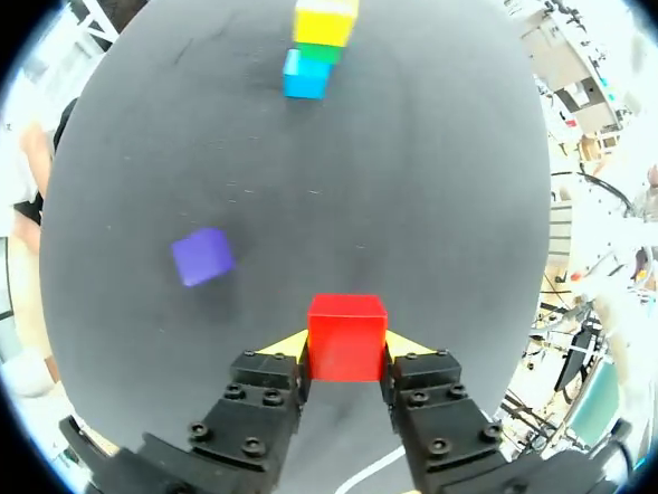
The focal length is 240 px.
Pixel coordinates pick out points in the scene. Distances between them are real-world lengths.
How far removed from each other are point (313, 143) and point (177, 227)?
125mm

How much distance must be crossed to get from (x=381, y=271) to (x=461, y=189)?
111 millimetres

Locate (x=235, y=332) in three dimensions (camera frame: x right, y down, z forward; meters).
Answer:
(-0.074, 0.067, 0.166)

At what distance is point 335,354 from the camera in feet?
0.302

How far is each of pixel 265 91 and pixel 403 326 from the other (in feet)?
0.765

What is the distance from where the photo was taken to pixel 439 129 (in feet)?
0.608

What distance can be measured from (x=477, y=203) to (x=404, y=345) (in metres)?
0.176

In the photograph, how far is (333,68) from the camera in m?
0.168

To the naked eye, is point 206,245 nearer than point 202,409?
Yes

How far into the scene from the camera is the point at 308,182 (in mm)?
170

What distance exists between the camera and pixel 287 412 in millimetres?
59

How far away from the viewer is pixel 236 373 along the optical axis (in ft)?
0.233

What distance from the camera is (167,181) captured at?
0.153m

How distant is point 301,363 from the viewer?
84 mm

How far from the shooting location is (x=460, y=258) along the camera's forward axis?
0.192 m

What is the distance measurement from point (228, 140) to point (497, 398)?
43.8 cm

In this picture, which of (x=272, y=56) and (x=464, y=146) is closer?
(x=272, y=56)

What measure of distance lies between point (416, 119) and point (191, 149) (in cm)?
19.6

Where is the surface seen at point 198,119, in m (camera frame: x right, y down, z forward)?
(-0.112, -0.106, 0.154)

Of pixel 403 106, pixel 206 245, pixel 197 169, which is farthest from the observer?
pixel 403 106

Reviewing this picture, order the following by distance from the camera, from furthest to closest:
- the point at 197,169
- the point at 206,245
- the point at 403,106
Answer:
the point at 403,106 → the point at 197,169 → the point at 206,245

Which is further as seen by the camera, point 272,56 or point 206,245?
point 272,56

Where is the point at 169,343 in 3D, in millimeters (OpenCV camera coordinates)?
(-139, 83, 156)
